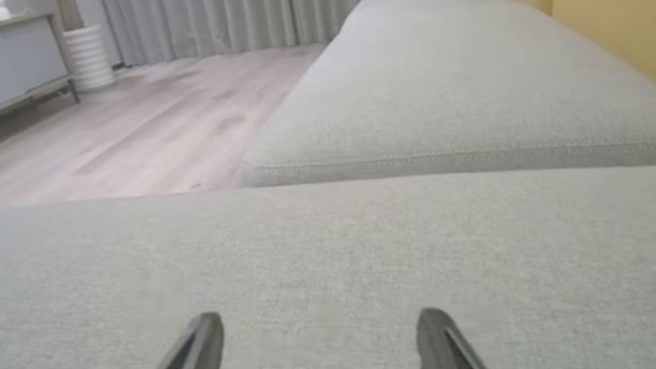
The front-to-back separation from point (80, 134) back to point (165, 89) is two feet.
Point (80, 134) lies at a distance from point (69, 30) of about four feet.
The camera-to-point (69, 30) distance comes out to ten feet.
